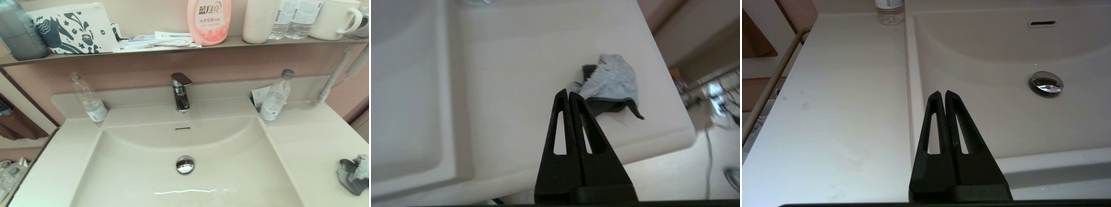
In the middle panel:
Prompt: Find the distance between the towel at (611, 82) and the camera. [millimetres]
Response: approximately 275 mm

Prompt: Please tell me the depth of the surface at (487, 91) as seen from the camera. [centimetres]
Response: approximately 30.4 cm

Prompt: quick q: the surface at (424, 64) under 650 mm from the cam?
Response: yes

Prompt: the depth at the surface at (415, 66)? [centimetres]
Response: approximately 33.5 cm

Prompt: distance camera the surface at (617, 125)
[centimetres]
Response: approximately 31.3 cm

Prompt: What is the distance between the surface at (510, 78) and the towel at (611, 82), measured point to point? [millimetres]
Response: approximately 165 mm

